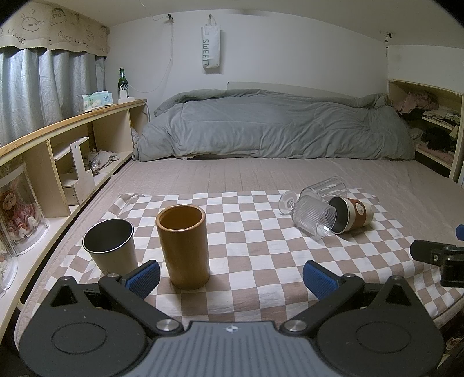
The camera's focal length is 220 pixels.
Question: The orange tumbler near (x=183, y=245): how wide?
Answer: In reality, the orange tumbler near (x=183, y=245) is 2.6 in wide.

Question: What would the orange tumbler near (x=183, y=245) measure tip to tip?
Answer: In the real world, the longest dimension of the orange tumbler near (x=183, y=245) is about 5.2 in.

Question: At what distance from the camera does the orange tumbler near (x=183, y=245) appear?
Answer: From the lens, the orange tumbler near (x=183, y=245) is about 10.9 in away.

